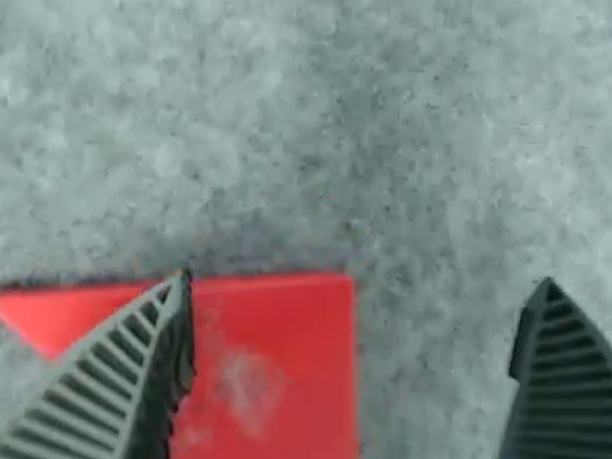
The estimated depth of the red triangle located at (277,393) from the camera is 5.1 inches.
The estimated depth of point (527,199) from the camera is 6.2 inches.
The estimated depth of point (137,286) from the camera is 4.7 inches.
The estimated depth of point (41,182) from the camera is 4.5 inches.
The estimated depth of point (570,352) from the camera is 4.1 inches.
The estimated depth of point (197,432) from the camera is 4.9 inches.
